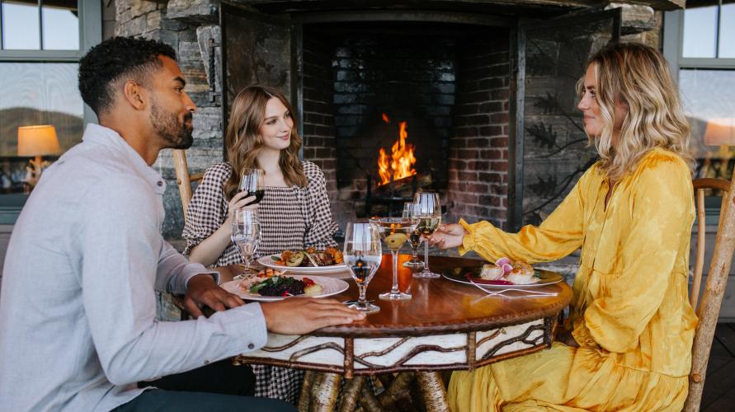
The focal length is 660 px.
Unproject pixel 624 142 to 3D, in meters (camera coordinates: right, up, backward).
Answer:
(0.74, 0.18, -1.89)

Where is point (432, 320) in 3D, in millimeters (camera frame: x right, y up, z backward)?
(140, -246, -1416)

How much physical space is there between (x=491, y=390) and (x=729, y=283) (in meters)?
2.99

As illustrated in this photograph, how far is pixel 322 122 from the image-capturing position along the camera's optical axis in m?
4.51

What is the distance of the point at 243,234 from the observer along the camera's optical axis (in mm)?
1804

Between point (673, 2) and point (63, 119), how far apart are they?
372 centimetres

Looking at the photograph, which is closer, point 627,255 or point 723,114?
point 627,255

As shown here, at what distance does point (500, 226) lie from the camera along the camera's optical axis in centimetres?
443

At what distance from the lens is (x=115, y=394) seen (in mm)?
1310

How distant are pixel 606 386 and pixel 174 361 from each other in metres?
1.11

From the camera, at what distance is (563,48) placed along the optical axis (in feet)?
12.6

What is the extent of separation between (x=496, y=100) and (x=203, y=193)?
239 cm

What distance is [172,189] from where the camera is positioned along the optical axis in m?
3.84

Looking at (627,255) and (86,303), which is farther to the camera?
(627,255)

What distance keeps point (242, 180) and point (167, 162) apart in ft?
6.24

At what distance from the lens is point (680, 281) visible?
5.97 feet

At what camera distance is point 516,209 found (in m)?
4.00

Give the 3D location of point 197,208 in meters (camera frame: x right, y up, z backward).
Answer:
(-0.66, -0.01, -2.56)

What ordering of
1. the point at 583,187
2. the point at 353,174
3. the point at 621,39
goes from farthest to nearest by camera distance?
the point at 353,174
the point at 621,39
the point at 583,187

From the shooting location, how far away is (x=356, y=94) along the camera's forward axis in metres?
4.66

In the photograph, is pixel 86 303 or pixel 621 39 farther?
pixel 621 39

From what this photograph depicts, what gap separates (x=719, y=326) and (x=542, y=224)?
255 cm

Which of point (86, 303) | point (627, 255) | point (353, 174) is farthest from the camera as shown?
point (353, 174)
